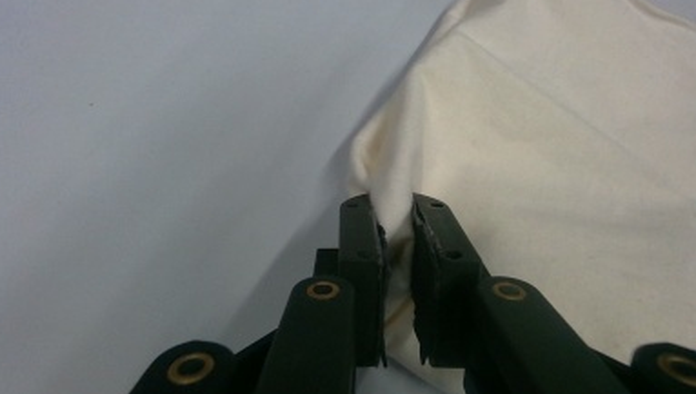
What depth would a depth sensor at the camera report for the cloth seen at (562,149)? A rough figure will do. 11 cm
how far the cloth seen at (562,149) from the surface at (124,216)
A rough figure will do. 13 cm
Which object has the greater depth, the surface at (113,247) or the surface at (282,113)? the surface at (282,113)
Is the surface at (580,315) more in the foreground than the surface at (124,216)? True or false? true
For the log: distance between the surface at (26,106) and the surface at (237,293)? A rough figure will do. 9 cm
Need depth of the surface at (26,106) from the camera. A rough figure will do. 13 cm
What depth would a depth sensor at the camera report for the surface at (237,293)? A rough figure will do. 11 cm
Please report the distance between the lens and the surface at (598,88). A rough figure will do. 13 cm
